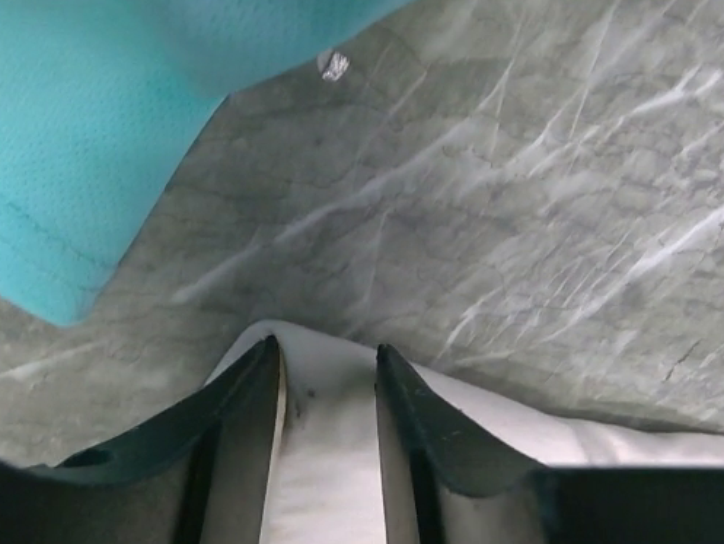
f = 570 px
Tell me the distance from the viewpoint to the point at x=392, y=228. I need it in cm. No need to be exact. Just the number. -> 15
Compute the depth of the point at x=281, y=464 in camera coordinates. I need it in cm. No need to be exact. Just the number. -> 16
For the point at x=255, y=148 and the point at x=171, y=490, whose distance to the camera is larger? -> point at x=255, y=148
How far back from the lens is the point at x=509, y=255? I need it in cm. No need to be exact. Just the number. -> 17
